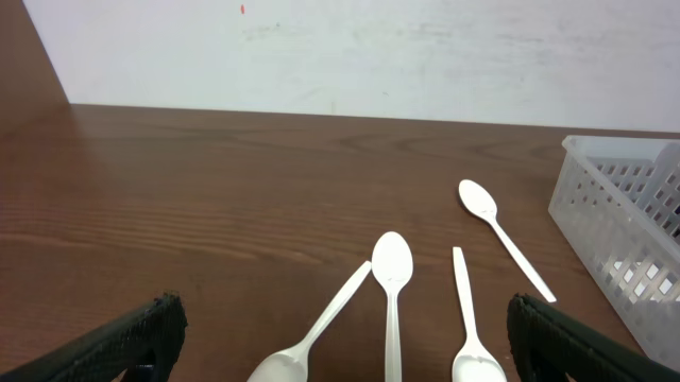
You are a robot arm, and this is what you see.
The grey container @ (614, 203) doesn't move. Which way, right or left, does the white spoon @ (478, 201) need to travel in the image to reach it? right
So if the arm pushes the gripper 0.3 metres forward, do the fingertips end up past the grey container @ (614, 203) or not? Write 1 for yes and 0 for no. 1
